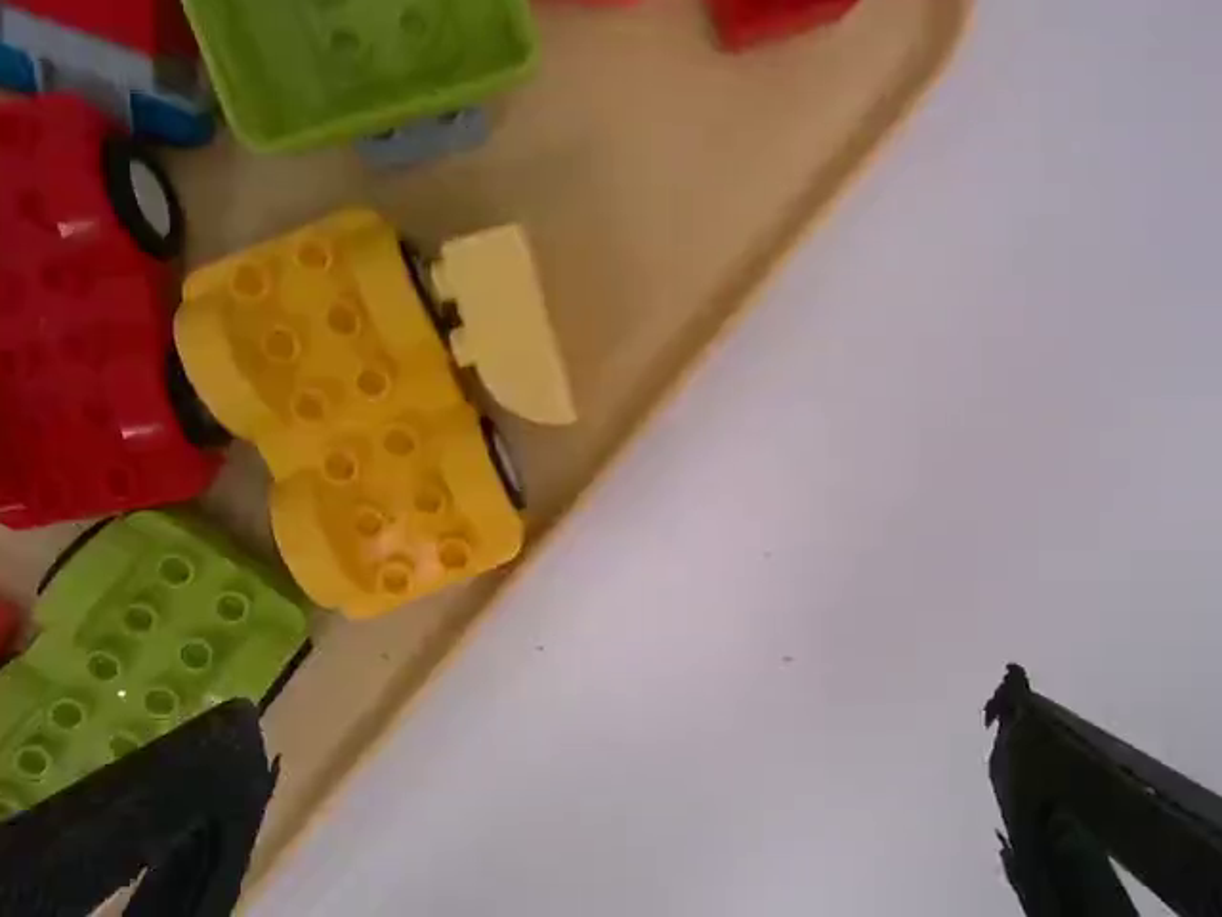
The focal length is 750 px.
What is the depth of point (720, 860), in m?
0.247
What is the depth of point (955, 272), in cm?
22.0
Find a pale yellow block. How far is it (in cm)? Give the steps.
Location: (505, 325)
Edge pixels: (472, 233), (527, 421)
Size in pixels = √((527 − 472)² + (421 − 233)²) = 196 px
Actual size ≈ 4.6 cm
Depth = focal length × actual size / size in pixels = 750 × 4.6 / 196 = 17.6 cm
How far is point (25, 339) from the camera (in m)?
0.172
